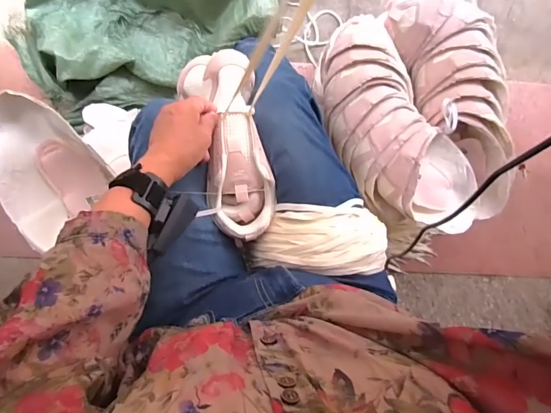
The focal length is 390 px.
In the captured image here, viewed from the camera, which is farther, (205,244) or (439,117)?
(439,117)

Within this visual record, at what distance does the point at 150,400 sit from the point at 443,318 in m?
0.94

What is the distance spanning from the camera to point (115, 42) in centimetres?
86.0

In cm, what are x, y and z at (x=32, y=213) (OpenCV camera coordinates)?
(-32.6, 0.9, 51.7)

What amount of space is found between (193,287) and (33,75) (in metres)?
0.68

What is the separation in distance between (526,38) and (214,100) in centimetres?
98.9

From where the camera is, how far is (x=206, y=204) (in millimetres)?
501

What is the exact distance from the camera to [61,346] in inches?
10.74

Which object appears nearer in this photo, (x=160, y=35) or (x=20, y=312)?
(x=20, y=312)

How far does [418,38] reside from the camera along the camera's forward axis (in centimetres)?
71.8

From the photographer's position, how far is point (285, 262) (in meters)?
0.49

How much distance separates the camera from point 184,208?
422 mm

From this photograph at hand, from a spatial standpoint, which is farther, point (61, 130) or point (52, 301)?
point (61, 130)

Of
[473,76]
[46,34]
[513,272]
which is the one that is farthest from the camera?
[513,272]

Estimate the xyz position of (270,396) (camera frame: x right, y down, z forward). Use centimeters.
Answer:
(-0.3, 11.6, 23.6)

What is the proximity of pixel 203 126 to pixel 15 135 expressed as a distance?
246 mm

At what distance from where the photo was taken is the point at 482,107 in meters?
0.71

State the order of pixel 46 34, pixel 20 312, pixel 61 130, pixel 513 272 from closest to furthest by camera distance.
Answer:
pixel 20 312 < pixel 61 130 < pixel 46 34 < pixel 513 272

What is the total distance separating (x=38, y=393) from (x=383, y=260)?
418 mm

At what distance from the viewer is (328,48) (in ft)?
2.68

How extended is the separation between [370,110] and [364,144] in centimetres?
6.1

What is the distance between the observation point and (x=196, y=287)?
1.563ft

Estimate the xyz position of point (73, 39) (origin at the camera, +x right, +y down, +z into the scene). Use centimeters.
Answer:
(-42.0, -34.8, 80.2)
